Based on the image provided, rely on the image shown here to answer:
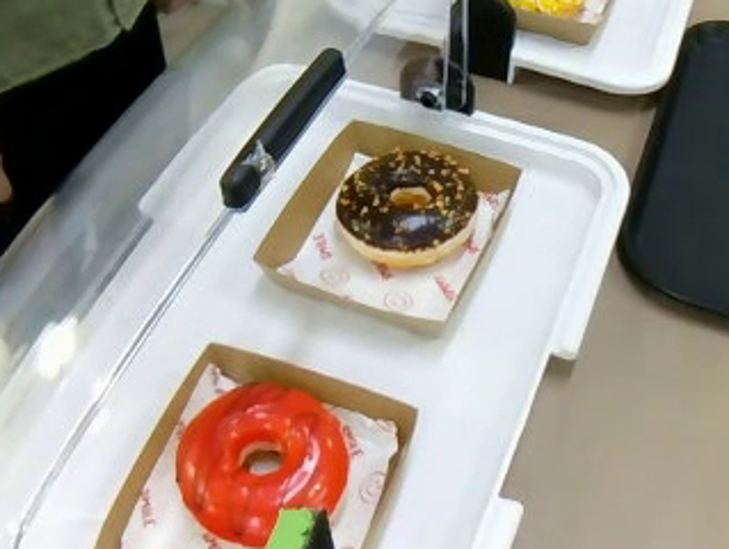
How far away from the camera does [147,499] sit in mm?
439

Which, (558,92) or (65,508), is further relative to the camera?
(558,92)

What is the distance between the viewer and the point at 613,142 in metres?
0.615

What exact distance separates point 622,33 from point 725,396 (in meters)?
0.367

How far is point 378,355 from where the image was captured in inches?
19.79

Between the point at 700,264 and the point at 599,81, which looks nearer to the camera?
the point at 700,264

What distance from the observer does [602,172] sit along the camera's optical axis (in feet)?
1.854

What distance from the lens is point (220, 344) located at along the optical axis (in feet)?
1.561

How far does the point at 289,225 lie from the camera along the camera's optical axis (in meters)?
0.542

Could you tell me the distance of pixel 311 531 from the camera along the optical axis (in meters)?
0.129

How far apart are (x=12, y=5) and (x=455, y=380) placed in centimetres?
49.6

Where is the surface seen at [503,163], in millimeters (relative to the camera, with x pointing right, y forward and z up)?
(95, 561, 77)

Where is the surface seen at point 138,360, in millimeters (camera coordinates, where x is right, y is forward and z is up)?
(-143, 507, -53)

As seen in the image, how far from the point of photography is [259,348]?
1.667 ft

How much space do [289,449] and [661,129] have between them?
388 mm

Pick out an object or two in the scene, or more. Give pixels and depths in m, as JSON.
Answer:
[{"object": "red donut", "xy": [259, 463], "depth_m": 0.438}, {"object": "white tray", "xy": [503, 357], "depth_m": 0.496}]

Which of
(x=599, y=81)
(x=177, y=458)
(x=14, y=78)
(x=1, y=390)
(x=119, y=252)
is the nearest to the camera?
(x=1, y=390)

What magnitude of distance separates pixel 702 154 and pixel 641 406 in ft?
0.780
